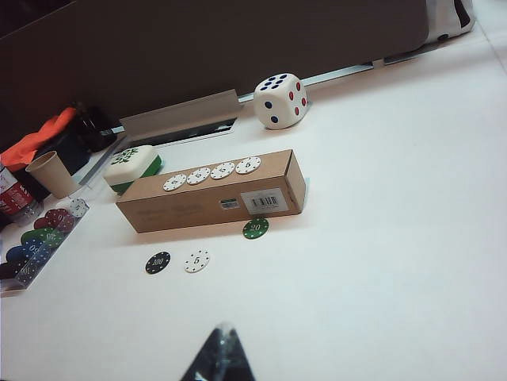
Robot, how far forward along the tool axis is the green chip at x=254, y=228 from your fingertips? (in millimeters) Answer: 339 mm
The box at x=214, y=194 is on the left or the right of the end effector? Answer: left
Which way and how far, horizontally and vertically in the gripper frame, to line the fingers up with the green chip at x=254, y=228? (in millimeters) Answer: left: 3 mm; down: 229 mm
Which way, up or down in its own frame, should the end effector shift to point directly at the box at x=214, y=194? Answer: down
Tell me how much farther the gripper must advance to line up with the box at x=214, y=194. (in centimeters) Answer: 37.1 cm
